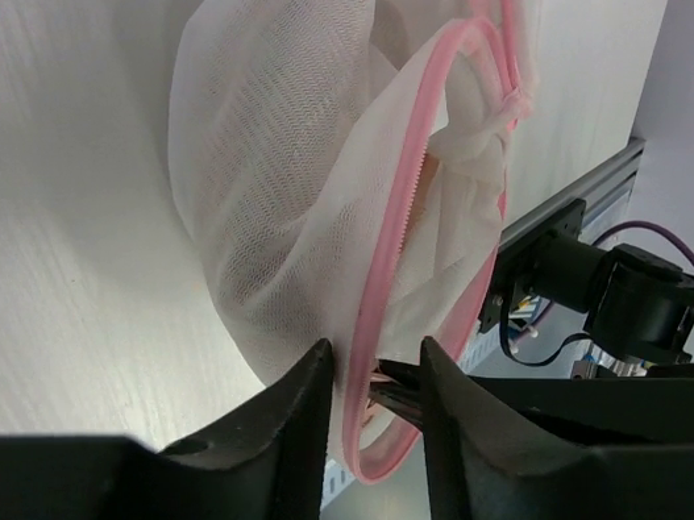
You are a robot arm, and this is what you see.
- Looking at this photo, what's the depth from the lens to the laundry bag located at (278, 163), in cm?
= 16.2
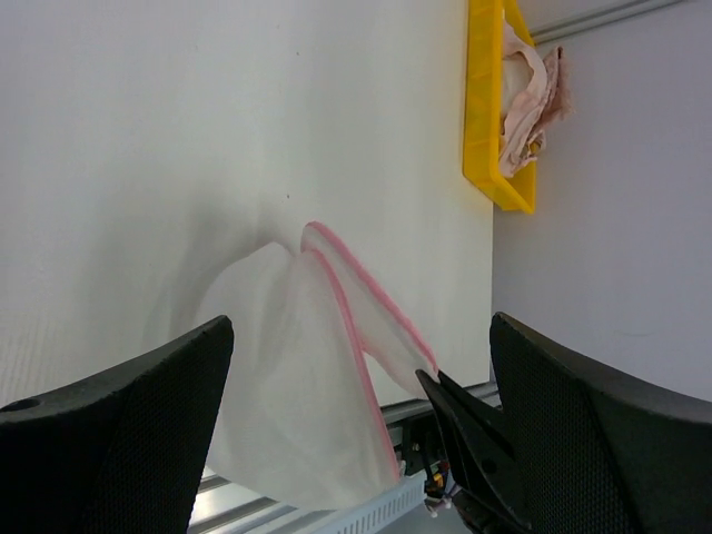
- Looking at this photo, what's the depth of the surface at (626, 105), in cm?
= 81.6
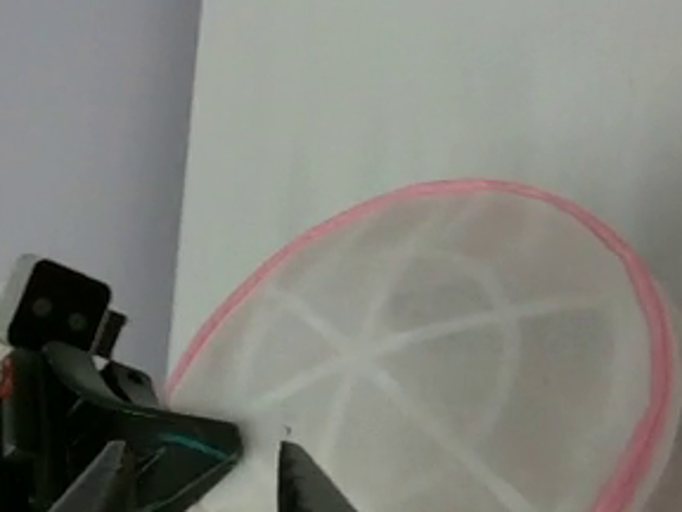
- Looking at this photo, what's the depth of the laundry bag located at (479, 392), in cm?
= 27.1
